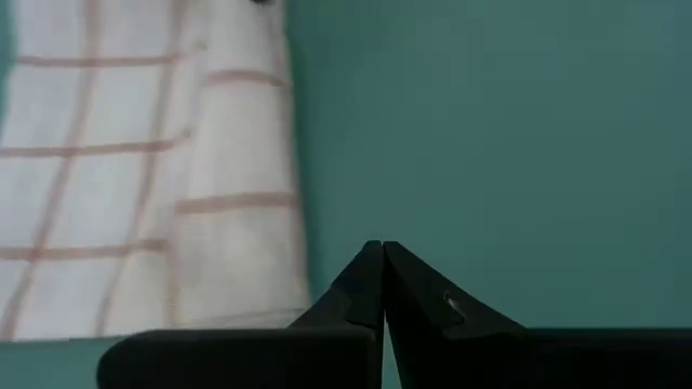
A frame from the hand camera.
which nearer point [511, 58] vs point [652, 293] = point [652, 293]
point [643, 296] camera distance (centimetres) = 16.4
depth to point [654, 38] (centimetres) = 21.0
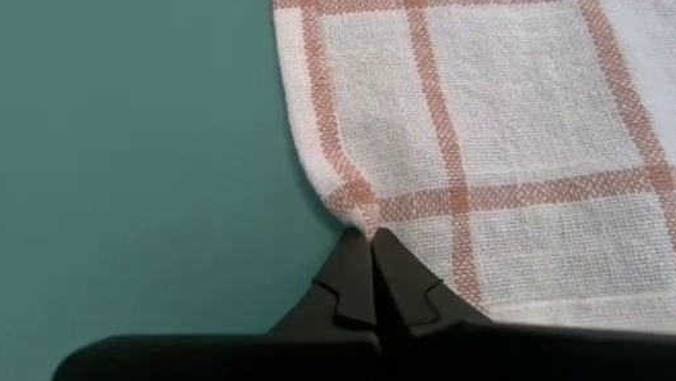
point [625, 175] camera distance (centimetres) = 12.3
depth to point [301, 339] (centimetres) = 3.6
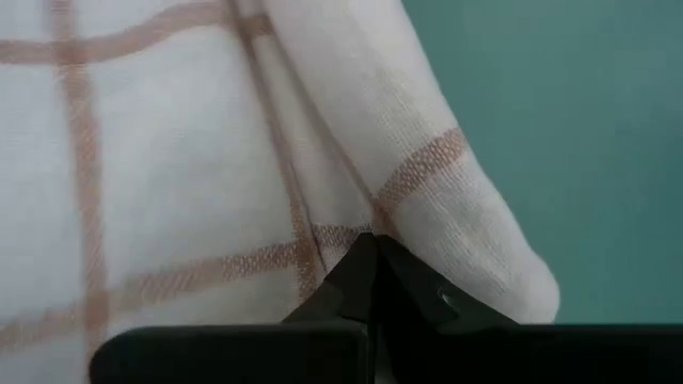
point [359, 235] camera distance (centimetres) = 10.1
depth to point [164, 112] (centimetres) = 9.0
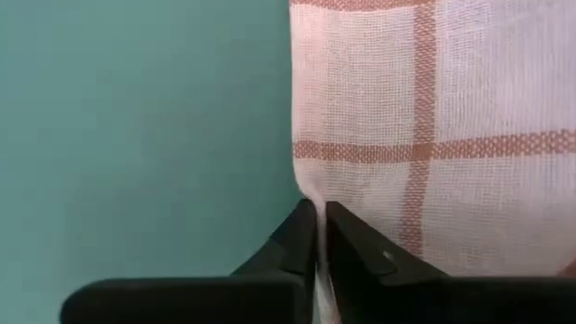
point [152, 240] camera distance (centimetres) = 9.8
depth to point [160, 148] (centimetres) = 9.6
